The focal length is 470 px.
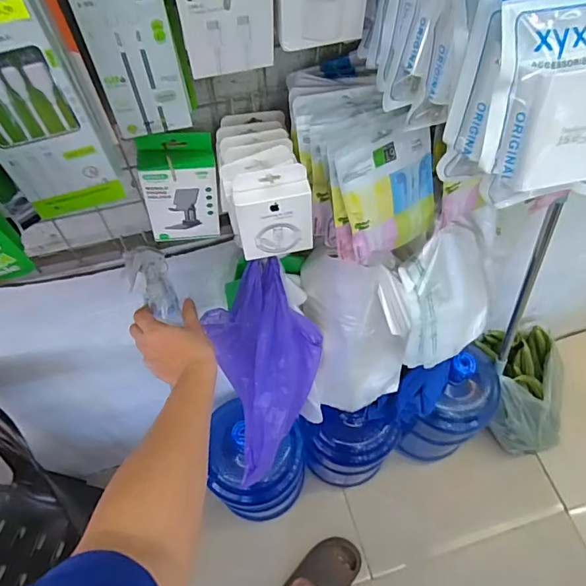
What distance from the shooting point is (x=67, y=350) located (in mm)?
866

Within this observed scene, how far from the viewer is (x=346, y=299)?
69.6 cm

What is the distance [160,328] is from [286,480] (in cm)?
65.5

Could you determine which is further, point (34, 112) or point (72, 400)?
point (72, 400)

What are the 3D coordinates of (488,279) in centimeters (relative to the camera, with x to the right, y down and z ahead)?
(34.5, -2.4, 82.4)

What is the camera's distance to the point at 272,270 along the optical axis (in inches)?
24.83

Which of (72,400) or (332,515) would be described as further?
(332,515)

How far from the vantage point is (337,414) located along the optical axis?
111.0cm

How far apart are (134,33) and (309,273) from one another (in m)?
0.44

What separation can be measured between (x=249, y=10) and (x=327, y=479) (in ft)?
4.14

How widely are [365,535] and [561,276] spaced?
878 mm

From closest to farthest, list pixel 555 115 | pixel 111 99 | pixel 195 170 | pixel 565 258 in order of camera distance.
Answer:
pixel 555 115 < pixel 111 99 < pixel 195 170 < pixel 565 258

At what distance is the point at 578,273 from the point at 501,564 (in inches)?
31.79

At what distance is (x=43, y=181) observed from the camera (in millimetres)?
378

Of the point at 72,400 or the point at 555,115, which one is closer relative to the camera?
the point at 555,115

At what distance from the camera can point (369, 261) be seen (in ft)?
2.09

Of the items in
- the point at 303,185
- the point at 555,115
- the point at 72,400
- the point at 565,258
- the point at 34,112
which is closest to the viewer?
the point at 555,115

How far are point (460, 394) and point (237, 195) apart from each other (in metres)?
0.88

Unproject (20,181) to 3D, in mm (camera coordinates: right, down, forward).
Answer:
(-218, -89, 372)

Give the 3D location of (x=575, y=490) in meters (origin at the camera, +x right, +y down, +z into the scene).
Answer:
(0.894, 0.627, 1.475)

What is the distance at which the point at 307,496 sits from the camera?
4.393 feet

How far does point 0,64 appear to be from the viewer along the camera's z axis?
310mm

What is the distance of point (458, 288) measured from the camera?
2.407 feet
